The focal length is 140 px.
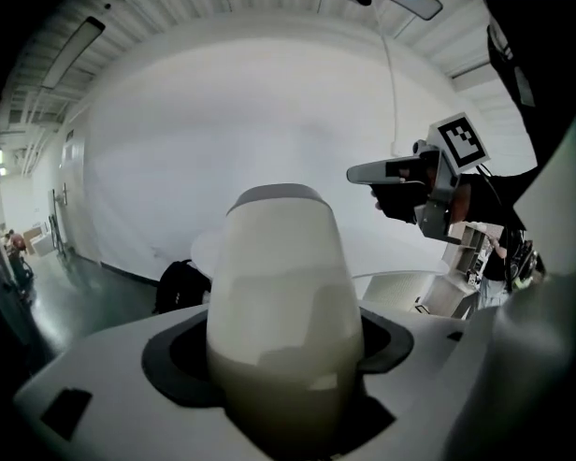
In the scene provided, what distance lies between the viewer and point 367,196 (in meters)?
0.836

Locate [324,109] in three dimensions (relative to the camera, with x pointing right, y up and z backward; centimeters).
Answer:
(22.3, 71.9, -68.0)

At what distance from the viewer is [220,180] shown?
785 millimetres

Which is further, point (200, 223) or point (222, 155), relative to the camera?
point (200, 223)

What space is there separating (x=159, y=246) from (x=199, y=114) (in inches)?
40.57

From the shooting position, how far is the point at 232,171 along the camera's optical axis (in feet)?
2.538

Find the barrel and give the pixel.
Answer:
(283,303)

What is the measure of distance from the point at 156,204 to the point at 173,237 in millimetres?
282

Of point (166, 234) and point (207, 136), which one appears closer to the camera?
point (207, 136)

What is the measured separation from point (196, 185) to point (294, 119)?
72.1cm

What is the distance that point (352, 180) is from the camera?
20.7 centimetres

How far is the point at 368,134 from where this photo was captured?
72.3 cm

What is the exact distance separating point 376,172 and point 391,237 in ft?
3.233

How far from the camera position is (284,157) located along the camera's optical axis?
0.760 meters

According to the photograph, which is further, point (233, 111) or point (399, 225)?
point (399, 225)

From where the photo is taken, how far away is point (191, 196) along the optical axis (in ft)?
2.649

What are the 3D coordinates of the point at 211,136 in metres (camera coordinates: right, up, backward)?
(-0.460, 0.580, -0.703)

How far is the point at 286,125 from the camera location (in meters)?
0.706

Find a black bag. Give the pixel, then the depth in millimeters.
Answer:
(182, 281), 764 millimeters
